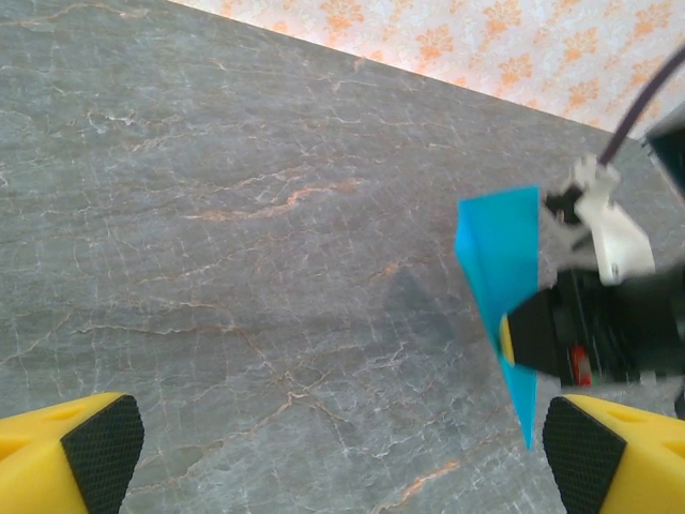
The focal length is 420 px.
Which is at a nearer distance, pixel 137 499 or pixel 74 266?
pixel 137 499

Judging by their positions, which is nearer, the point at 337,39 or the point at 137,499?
the point at 137,499

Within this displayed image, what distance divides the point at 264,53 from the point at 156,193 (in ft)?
0.85

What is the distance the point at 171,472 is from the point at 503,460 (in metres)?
0.24

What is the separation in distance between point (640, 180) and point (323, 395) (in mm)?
664

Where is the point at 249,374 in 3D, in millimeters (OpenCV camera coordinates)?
(-62, 82, 297)

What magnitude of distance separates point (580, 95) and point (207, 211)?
25.92 inches

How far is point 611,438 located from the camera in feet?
0.24

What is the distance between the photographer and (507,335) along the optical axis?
29.0 centimetres

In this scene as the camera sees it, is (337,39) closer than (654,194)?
Yes

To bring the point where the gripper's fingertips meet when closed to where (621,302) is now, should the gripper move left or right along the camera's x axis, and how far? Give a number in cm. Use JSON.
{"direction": "right", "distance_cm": 15.6}

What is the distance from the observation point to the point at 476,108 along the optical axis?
0.61 m

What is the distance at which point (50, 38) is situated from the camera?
403mm

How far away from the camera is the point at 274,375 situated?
30.3 centimetres

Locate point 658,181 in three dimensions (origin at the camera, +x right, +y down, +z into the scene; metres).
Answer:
(0.538, -0.128, 0.698)

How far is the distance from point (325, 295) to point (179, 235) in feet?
0.42

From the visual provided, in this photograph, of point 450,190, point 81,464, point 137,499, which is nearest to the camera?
point 81,464

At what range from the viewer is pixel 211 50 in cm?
47.6

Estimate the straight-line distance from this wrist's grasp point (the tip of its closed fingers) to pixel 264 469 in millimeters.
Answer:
207

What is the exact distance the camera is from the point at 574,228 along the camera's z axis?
26.5 cm

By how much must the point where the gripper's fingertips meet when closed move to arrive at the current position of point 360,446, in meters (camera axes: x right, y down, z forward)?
(0.015, 0.098, 0.203)

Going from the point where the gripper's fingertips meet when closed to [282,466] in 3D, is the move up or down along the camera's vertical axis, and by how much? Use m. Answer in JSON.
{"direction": "down", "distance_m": 0.101}

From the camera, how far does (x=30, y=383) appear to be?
0.818ft

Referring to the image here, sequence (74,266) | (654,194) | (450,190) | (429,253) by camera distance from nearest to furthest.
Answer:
(74,266), (429,253), (450,190), (654,194)

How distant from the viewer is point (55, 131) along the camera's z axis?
0.35 metres

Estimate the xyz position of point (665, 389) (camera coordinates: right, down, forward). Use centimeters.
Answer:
(34.3, 13.7, 43.6)

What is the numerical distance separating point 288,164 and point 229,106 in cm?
9.1
